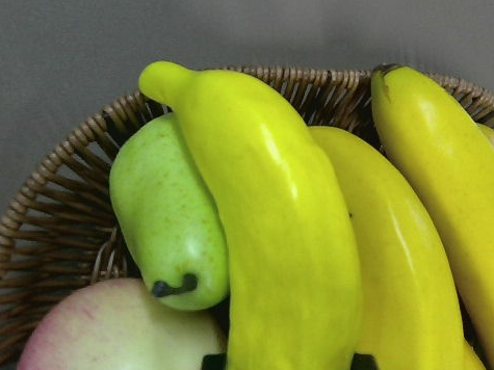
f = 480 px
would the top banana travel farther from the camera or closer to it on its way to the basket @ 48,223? farther
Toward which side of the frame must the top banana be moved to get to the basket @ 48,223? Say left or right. left
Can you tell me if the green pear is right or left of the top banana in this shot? left
